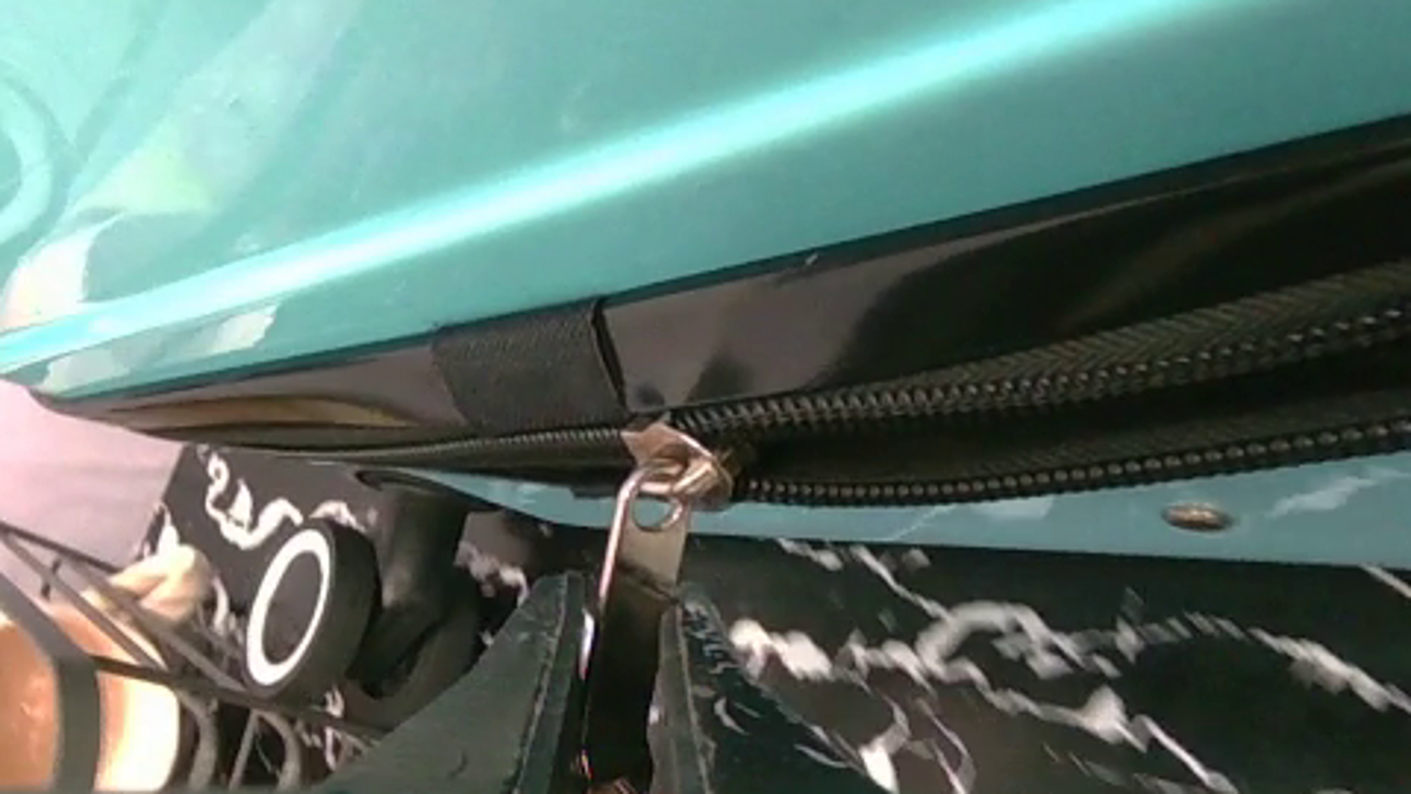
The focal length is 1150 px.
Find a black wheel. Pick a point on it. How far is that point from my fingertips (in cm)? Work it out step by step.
Where the fingertips would meet: at (618, 615), depth ≈ 14.9 cm
Black wheel: at (371, 707), depth ≈ 33.1 cm
Ahead = object depth − fingertip depth = 33.1 − 14.9 = 18.2 cm
Right of the fingertips ≈ -7.4 cm
Down from the fingertips ≈ 5.0 cm
Total distance = √(ahead² + right² + down²) = √(18.2² + (-7.4)² + 5.0²) = 20.3 cm
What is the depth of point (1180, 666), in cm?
20.7
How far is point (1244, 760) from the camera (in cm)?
19.5
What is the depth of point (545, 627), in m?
0.123
